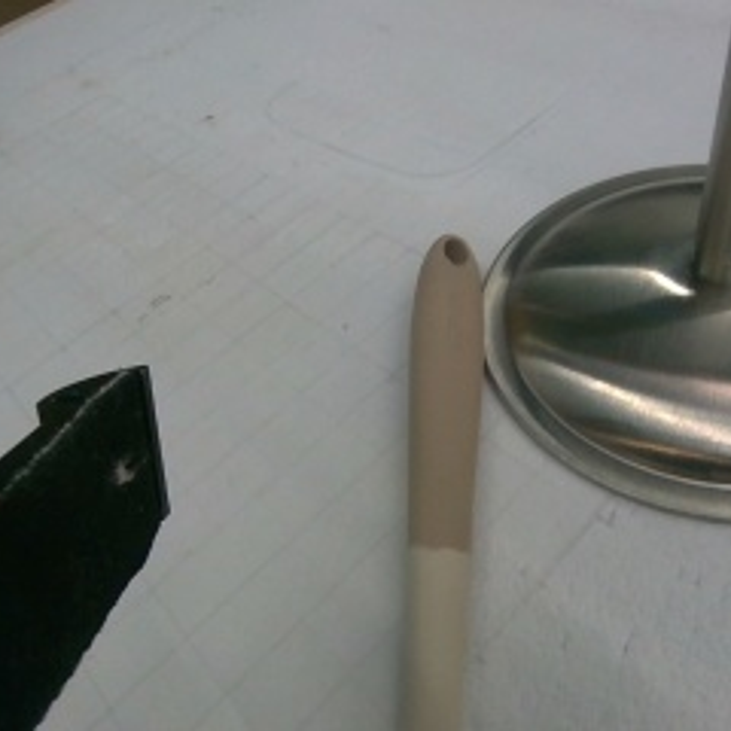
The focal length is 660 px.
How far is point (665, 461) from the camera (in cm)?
17.3
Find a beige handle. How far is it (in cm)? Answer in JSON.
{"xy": [443, 318], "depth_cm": 20.5}
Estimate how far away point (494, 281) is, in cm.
23.2
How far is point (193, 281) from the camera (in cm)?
26.9
